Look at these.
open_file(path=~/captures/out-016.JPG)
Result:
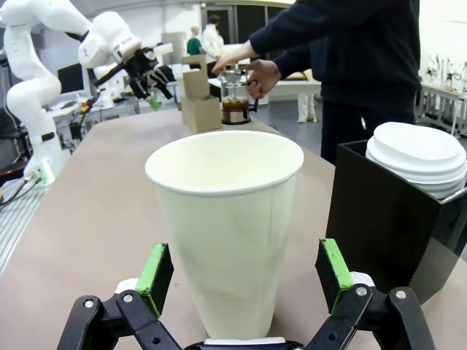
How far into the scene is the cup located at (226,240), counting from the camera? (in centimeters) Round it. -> 13
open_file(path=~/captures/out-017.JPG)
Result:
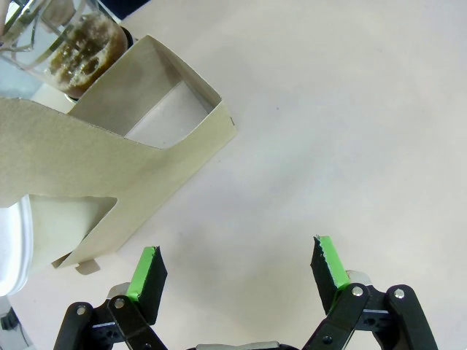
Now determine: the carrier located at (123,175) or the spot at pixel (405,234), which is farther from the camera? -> spot at pixel (405,234)
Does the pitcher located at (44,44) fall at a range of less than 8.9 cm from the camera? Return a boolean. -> False
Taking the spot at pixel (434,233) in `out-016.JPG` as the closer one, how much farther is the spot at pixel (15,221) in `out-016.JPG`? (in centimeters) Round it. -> 50
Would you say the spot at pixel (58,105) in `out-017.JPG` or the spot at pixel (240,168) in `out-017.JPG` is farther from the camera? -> spot at pixel (58,105) in `out-017.JPG`
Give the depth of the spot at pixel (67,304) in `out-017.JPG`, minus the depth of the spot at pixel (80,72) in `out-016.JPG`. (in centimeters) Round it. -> -234
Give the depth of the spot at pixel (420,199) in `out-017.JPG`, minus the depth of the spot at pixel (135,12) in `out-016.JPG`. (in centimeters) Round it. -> -493
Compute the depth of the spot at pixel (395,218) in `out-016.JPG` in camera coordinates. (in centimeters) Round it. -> 16
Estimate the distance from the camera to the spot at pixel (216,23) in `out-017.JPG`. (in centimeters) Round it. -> 26
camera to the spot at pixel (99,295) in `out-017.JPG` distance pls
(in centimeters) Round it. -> 26
